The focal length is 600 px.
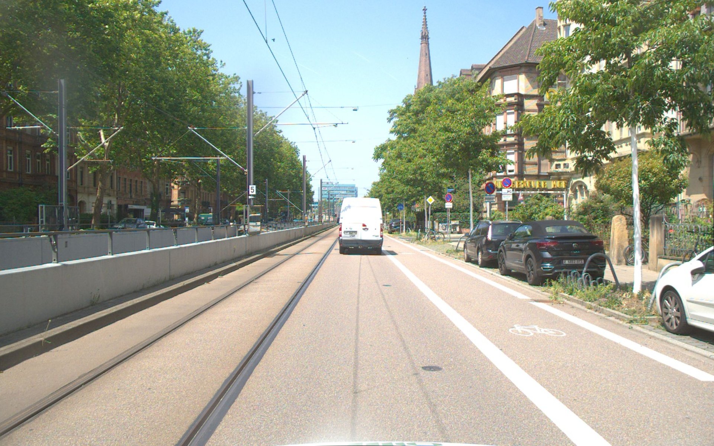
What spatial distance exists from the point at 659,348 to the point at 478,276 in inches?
381

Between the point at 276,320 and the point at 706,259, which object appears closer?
the point at 706,259

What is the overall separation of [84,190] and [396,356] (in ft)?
243

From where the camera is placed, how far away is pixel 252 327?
8569mm

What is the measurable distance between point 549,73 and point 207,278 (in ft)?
30.0

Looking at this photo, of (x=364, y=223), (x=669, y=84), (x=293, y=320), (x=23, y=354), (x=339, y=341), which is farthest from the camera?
(x=364, y=223)

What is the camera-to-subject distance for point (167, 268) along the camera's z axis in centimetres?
1342

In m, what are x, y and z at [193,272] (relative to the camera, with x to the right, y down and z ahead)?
(-4.39, 1.32, 15.58)

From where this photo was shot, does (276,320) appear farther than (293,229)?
No

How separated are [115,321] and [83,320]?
0.61 m

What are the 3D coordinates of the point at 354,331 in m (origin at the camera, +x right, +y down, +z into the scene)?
(-0.12, 1.50, 8.42)

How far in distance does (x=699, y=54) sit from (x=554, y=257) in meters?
5.80

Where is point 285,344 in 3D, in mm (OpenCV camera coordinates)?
(-968, 1495, 7540)

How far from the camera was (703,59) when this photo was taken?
9.62 m

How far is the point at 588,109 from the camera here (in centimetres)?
1035

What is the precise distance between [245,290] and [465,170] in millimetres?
15429

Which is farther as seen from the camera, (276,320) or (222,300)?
(222,300)

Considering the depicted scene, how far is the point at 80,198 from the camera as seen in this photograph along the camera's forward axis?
71243 millimetres

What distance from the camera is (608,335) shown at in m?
8.33

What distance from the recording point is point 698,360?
6.93 m

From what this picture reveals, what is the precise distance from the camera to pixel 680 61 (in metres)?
11.5

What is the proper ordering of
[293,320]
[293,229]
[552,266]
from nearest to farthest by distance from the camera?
[293,320]
[552,266]
[293,229]

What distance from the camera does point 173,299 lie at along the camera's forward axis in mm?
11690
